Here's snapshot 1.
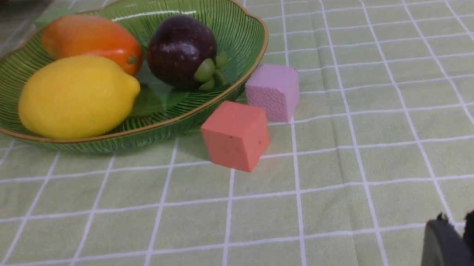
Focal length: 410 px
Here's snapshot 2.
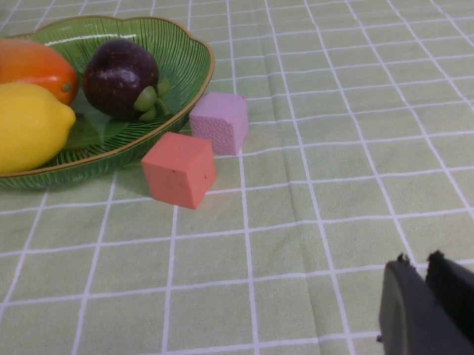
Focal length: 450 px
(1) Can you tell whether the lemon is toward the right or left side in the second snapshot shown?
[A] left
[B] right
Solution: [A]
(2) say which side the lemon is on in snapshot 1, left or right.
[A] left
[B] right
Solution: [A]
